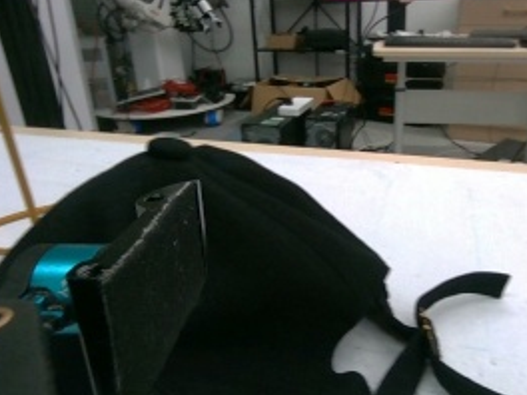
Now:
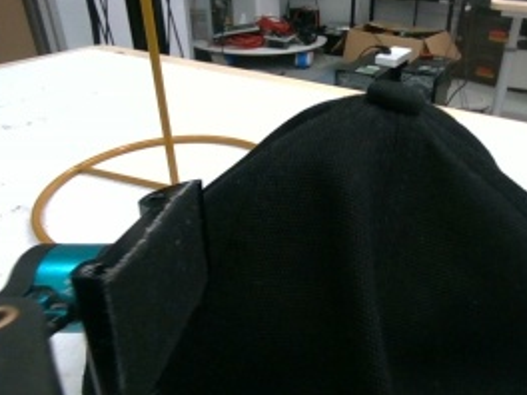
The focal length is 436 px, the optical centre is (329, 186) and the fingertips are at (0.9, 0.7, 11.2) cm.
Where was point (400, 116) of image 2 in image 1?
[169, 162]
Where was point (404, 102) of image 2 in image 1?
[167, 151]
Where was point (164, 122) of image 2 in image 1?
[27, 195]
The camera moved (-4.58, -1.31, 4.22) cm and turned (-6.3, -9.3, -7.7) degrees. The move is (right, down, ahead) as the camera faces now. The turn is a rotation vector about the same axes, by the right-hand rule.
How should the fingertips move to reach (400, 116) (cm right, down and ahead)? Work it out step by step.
Same point in image 1: (169, 162)
Lens distortion: small
Corrected for the turn = (169, 162) rotated by (6.3, 9.3, 7.7) degrees = (251, 100)
Shift in x = 251 − 400 = -149 px
Pixels from centre = 251 − 329 = -78 px
Depth = (focal length × move right − pixels from centre × move ahead) ÷ shift = (436 × (-4.58) − (-78) × 4.22) ÷ (-149) = (-1996.88 − (-329.16)) ÷ (-149) = -1667.72 ÷ (-149) = 11.2 cm
Right of the camera = (x − centre x) × depth ÷ focal length = (400 − 329) × 11.2 ÷ 436 = 1.8 cm
Down from the camera = (y − centre y) × depth ÷ focal length = (116 − 186) × 11.2 ÷ 436 = -1.8 cm
Offset = (right, down, depth) − fingertips = (1.8, -1.8, 11.2) − (0.9, 0.7, 11.2) = (0.9, -2.5, 0.0) cm
Between the fingers? no
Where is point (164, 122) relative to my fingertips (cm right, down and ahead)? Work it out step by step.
Same point in image 1: (27, 195)
Lens distortion: small, but the shift is too small to rely on once the turn is undone
Depth by eye ≈ 25.8 cm
Right of the camera = (x − centre x) × depth ÷ focal length = (164 − 329) × 25.8 ÷ 436 = -9.8 cm
Down from the camera = (y − centre y) × depth ÷ focal length = (122 − 186) × 25.8 ÷ 436 = -3.8 cm
Offset = (right, down, depth) − fingertips = (-9.8, -3.8, 25.8) − (0.9, 0.7, 11.2) = (-10.7, -4.5, 14.6) cm
Between the fingers? no
